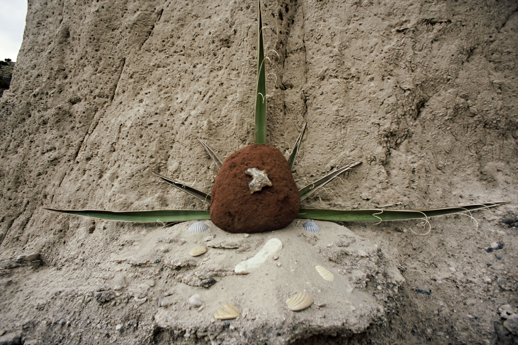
<question>Can you estimate how wide the porous red stone at [255, 203] actually is? Round it. Don't use digits.</question>
<answer>twenty centimetres</answer>
<question>Let me know the length of the green agave leaf at [387, 214]. Round it. Don't use digits.</question>
<answer>forty-five centimetres</answer>
<question>Find the distance between the green agave leaf at [387, 214] and the camera. Round it. Don't use digits.</question>
<answer>sixty centimetres</answer>
<question>Please give distance of the porous red stone at [255, 203] from the green agave leaf at [387, 214]. Round it. Don't use digits.</question>
<answer>twenty-eight centimetres</answer>
